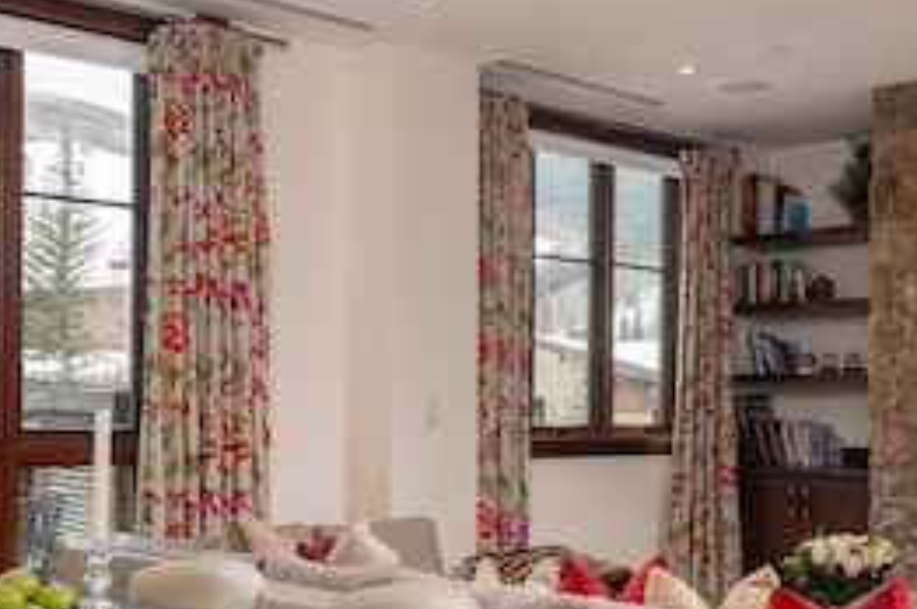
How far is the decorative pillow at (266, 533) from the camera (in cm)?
469.5
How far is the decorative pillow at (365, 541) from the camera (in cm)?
429.3
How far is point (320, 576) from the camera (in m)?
3.964
